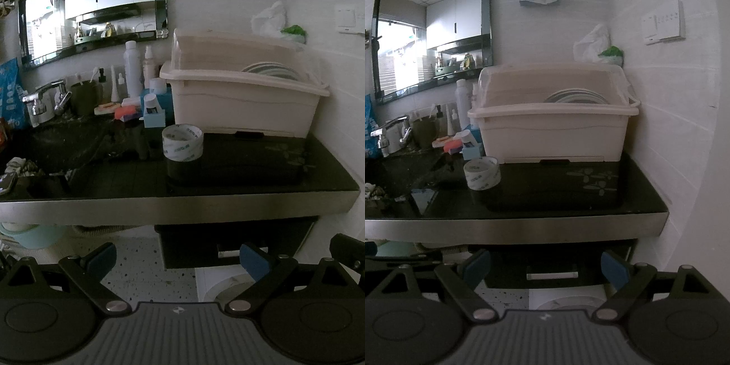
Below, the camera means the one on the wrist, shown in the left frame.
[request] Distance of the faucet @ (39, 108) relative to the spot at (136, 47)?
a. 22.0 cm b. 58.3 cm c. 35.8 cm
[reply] c
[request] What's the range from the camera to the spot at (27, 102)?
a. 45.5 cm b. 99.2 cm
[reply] a
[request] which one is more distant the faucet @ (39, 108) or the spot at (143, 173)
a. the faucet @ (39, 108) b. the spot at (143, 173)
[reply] a
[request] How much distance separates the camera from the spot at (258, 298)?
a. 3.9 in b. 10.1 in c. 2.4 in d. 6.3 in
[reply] c
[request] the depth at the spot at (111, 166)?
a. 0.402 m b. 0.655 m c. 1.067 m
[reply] a
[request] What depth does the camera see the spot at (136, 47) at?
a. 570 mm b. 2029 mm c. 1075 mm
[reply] a
